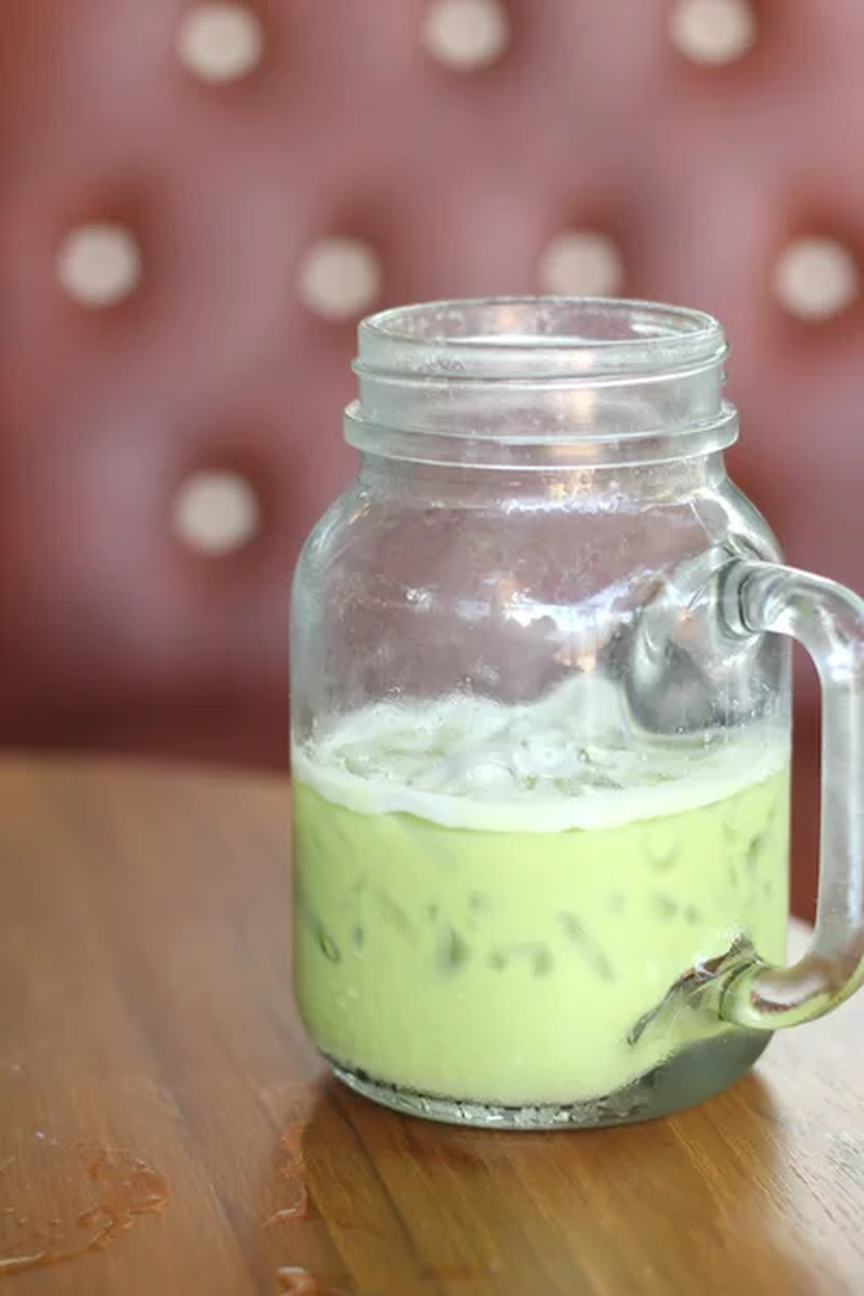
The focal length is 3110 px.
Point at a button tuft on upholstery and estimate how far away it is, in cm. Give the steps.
Location: (582, 264)
Opposite edges: (538, 266), (623, 264)
Size in the image = sqrt((623 - 538)**2 + (266 - 264)**2) = 85 px
True size ~ 2.5 cm
Distance = focal length * true size / size in the image = 3110 * 2.5 / 85 = 91.5 cm
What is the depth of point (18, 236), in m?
0.898
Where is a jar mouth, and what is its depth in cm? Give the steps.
Location: (541, 383)
Opposite edges: (359, 383), (722, 383)
Size in the image = 722 - 359 = 363 px
True size ~ 6.7 cm
Distance = focal length * true size / size in the image = 3110 * 6.7 / 363 = 57.4 cm
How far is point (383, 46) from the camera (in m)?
0.873
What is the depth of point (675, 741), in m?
0.573
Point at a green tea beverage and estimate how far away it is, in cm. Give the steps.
Location: (519, 899)
Opposite edges: (299, 938), (787, 856)
Size in the image = sqrt((787 - 299)**2 + (938 - 856)**2) = 495 px
True size ~ 9.1 cm
Distance = focal length * true size / size in the image = 3110 * 9.1 / 495 = 57.2 cm
